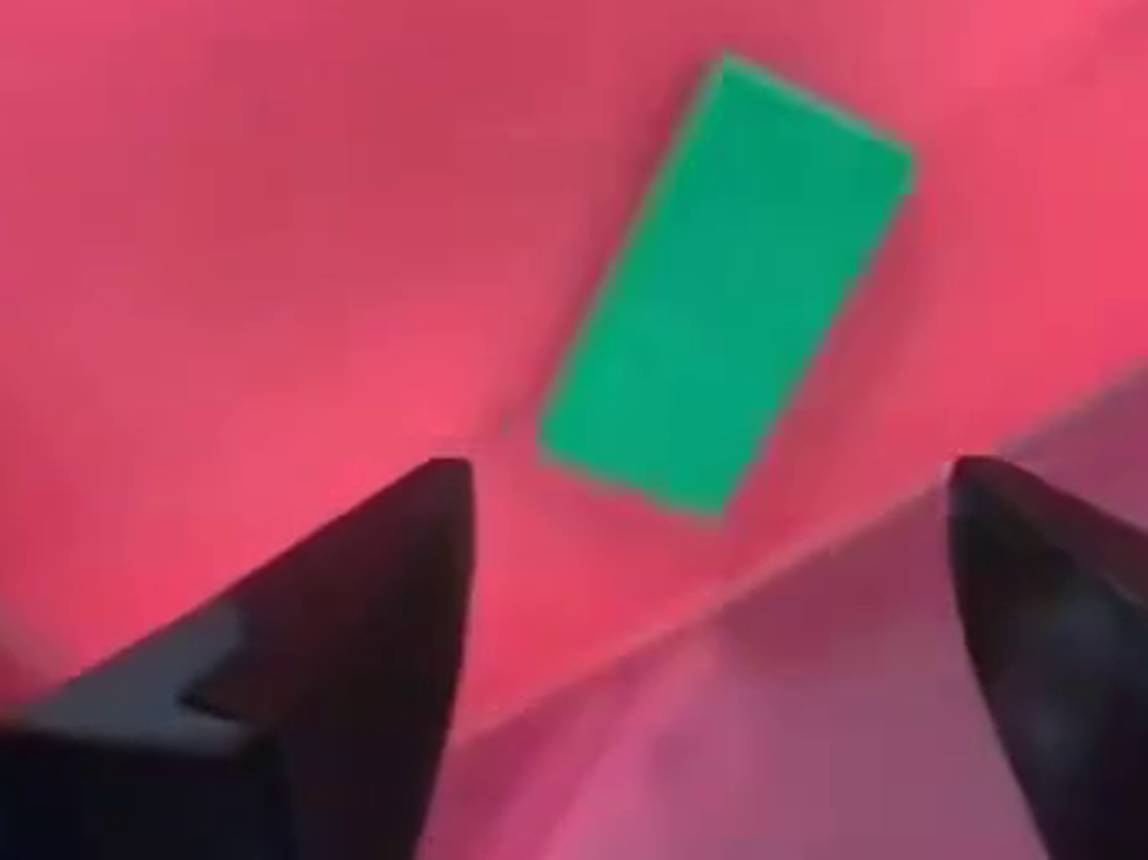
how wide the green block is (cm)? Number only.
3.2
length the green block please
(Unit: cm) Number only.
6.4
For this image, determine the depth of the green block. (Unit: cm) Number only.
15.0
